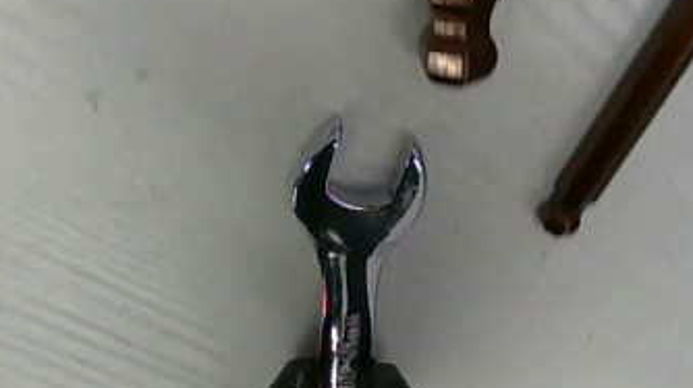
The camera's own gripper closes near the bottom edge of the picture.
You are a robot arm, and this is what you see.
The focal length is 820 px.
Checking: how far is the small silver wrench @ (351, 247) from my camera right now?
The small silver wrench @ (351, 247) has a depth from the camera of 0.130 m.
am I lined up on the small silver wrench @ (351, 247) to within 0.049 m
yep
